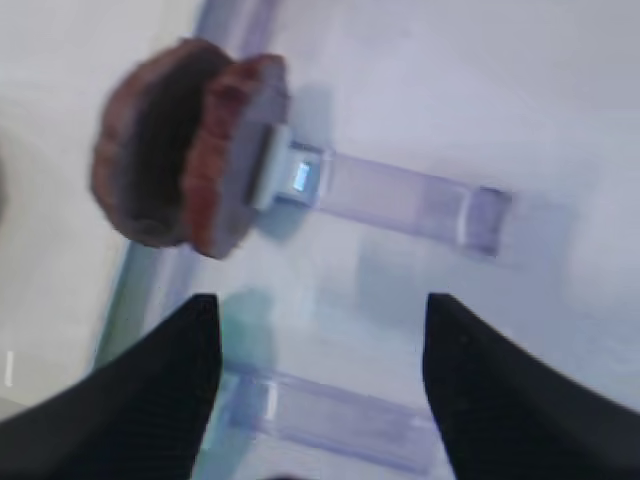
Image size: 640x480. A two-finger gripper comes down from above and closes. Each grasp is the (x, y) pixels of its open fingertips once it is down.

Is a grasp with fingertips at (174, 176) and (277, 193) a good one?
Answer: Yes

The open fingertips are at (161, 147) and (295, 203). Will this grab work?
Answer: Yes

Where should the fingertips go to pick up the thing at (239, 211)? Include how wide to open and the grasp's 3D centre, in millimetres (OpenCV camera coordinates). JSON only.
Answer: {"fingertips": [[166, 185], [302, 140]], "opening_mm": 59, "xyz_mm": [-36, -25, 198]}

